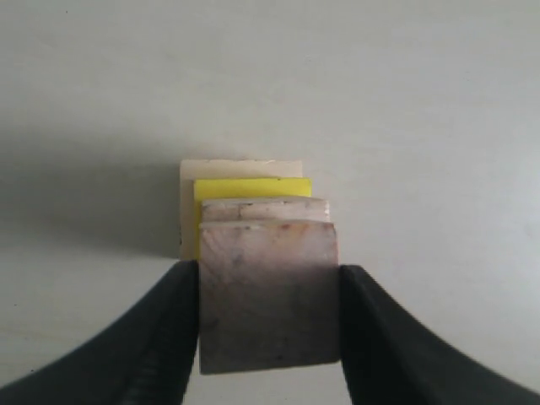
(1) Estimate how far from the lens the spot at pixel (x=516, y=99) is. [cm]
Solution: around 39.1 centimetres
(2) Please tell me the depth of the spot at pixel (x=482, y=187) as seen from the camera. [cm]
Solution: around 38.6 centimetres
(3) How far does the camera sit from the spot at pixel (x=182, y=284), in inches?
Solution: around 4.0 inches
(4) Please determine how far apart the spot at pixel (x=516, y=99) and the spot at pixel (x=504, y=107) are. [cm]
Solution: around 1.5 centimetres
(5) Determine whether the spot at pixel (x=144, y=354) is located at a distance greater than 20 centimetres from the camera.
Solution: no
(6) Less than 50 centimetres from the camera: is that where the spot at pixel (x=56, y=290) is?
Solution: yes
